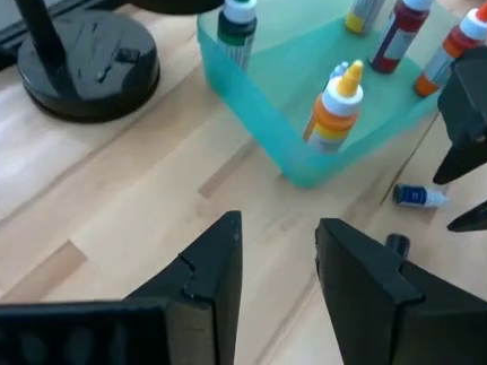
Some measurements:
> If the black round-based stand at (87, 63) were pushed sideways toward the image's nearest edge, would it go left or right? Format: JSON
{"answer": "left"}
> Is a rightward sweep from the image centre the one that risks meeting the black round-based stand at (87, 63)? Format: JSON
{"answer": "no"}
